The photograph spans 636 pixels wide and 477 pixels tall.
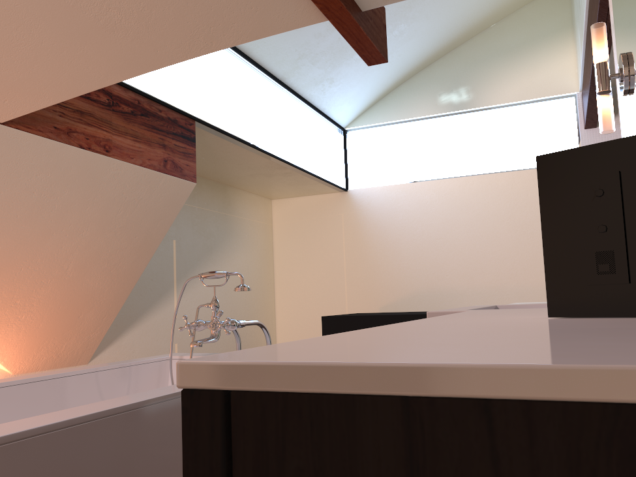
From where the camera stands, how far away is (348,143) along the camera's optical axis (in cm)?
559

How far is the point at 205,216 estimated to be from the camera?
15.3 feet

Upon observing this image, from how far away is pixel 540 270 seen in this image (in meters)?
4.73

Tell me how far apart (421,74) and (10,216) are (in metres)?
3.97

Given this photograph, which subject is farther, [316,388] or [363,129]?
[363,129]

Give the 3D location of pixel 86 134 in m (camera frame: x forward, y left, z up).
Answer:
(2.50, 0.99, 0.45)

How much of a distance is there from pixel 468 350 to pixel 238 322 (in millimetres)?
2140

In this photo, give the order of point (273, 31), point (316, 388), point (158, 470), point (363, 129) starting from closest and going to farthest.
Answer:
point (316, 388) < point (158, 470) < point (273, 31) < point (363, 129)

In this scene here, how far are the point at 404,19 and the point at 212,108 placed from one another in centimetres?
186

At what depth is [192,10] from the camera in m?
2.12

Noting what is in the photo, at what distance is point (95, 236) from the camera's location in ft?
9.26

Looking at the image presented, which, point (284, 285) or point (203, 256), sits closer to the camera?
point (203, 256)

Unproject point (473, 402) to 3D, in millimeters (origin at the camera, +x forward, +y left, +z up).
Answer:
(194, -53, -56)

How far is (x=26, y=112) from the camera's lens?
2.13 m

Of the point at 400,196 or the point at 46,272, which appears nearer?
the point at 46,272

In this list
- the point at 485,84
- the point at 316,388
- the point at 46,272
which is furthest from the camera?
the point at 485,84

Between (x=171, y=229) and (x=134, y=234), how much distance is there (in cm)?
122

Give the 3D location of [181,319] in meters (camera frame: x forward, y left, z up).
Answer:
(4.27, 1.01, -0.60)

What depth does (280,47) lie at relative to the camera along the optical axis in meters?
4.05

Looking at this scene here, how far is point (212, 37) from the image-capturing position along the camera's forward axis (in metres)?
2.29

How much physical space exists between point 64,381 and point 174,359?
1.98ft

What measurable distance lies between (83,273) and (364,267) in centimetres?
291

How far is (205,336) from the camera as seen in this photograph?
4.52m
